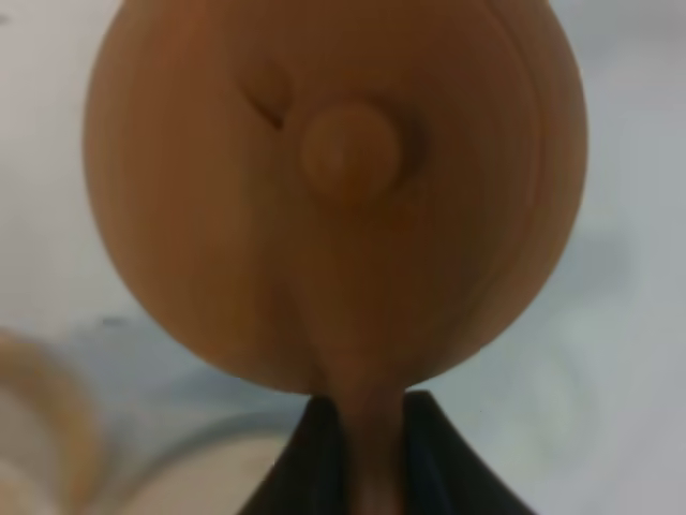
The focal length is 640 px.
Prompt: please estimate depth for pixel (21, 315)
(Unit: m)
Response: 0.159 m

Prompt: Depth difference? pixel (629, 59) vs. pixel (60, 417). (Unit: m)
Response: 0.059 m

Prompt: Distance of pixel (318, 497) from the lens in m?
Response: 0.083 m

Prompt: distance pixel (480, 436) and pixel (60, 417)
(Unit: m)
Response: 0.150 m

